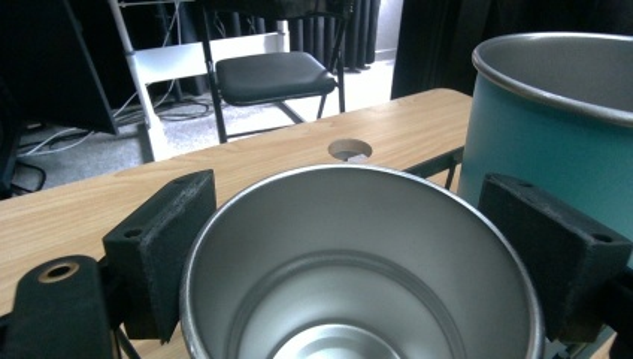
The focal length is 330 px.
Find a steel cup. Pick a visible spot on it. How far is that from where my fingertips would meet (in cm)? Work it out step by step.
Where the fingertips would meet: at (344, 201), depth ≈ 11.4 cm
Steel cup: at (359, 262), depth ≈ 10.3 cm
Forward = object depth - fingertip depth = 10.3 - 11.4 = -1.1 cm
Right of the fingertips ≈ 0.4 cm
Down from the fingertips ≈ 1.9 cm
Distance = sqrt(forward^2 + right^2 + down^2) = sqrt((-1.1)^2 + 0.4^2 + 1.9^2) = 2.2 cm
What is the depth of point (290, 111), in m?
1.823
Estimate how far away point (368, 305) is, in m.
0.106
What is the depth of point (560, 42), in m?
0.132
